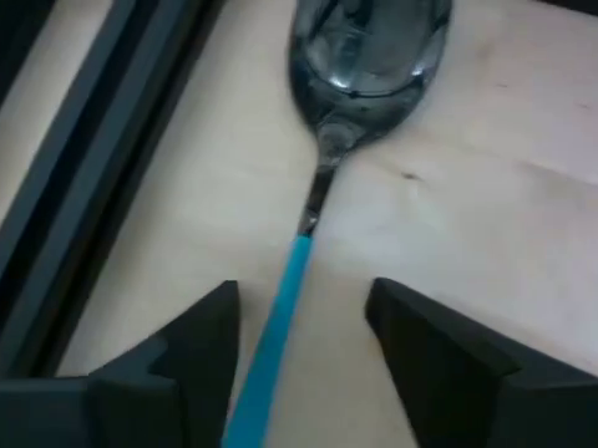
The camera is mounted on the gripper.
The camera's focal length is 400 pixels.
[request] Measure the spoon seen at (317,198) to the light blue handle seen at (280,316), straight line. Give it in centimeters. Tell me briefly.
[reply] Best guess: 3.0 centimetres.
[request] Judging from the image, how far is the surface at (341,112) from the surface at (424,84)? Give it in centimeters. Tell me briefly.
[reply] Just about 2.0 centimetres.
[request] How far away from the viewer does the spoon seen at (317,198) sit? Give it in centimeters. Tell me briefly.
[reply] About 10.0 centimetres.
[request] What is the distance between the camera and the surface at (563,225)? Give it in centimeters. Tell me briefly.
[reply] Roughly 9.7 centimetres from the viewpoint.
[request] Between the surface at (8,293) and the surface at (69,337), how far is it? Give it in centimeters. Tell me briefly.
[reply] Close to 1.8 centimetres.
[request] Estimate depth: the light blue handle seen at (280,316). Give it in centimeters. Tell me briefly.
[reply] About 9.7 centimetres.
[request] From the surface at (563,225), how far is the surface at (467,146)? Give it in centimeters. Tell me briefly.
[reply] Approximately 2.8 centimetres.
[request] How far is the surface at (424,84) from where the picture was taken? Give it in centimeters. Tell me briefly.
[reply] 9.8 centimetres, roughly.
